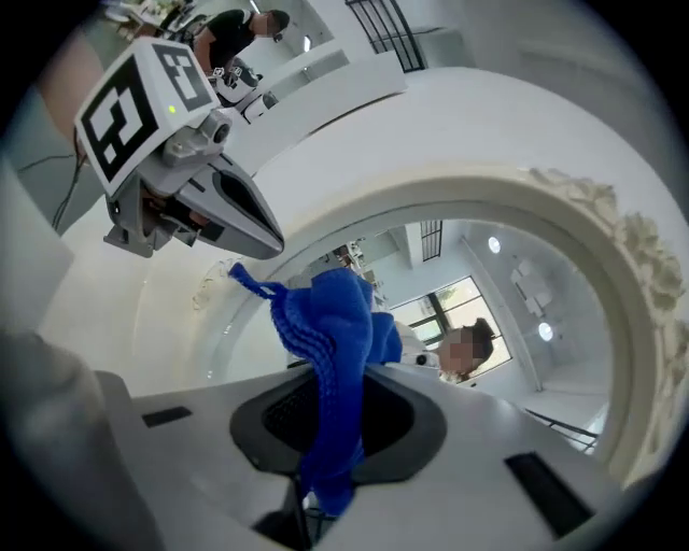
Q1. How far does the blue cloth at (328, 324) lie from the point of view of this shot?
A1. Roughly 88 mm.

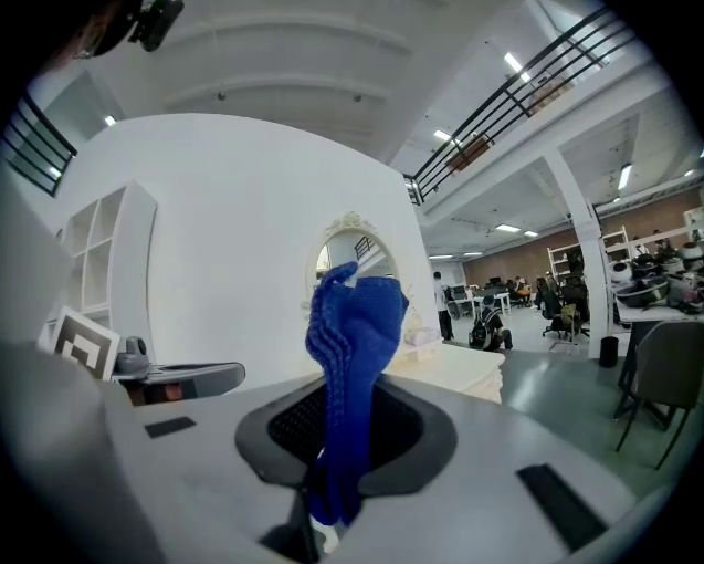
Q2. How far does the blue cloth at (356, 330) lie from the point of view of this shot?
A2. Roughly 89 mm.

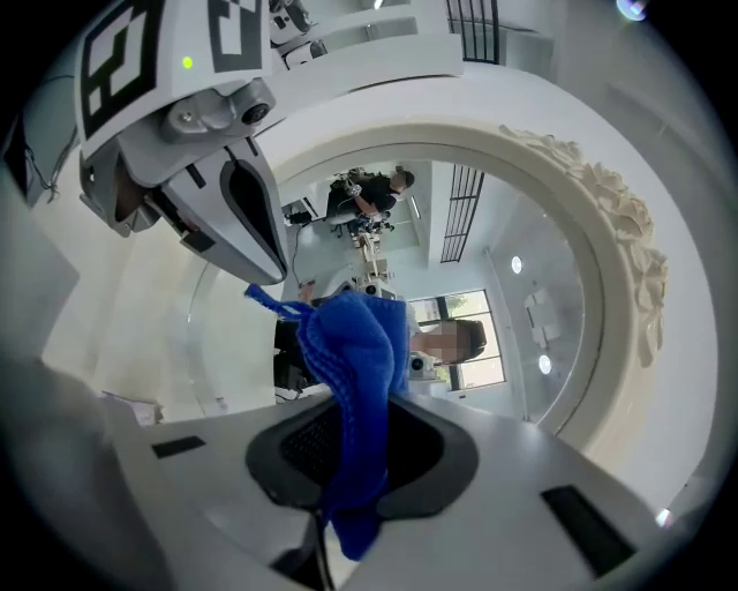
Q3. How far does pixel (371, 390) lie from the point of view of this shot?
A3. Roughly 80 mm.

